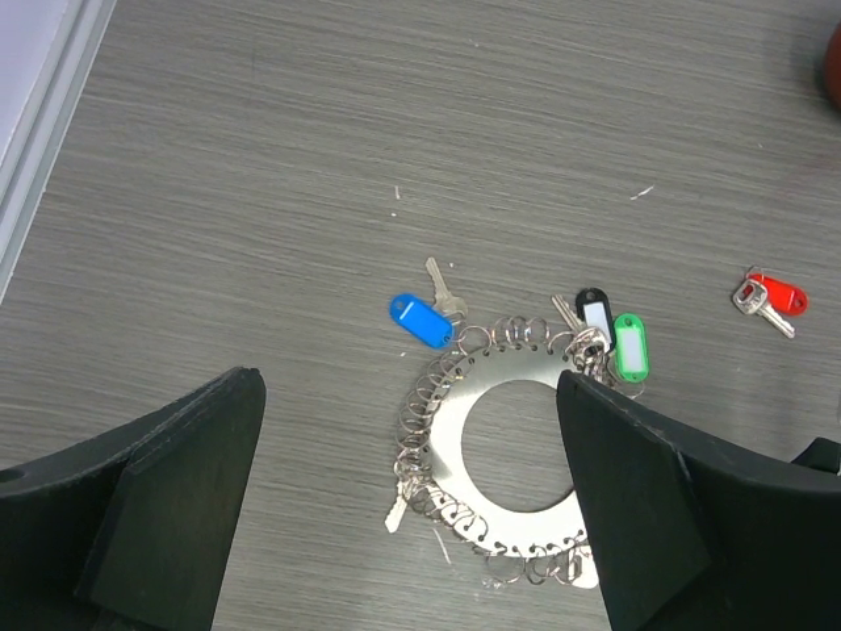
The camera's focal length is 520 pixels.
**Taking min over x of the image's centre point and the red key at column 786, row 299, which would be picked, the centre or the object?**
the centre

**From the camera's view, does the plain silver key at column 752, row 295 add to the count of things on the gripper's left side?**
no

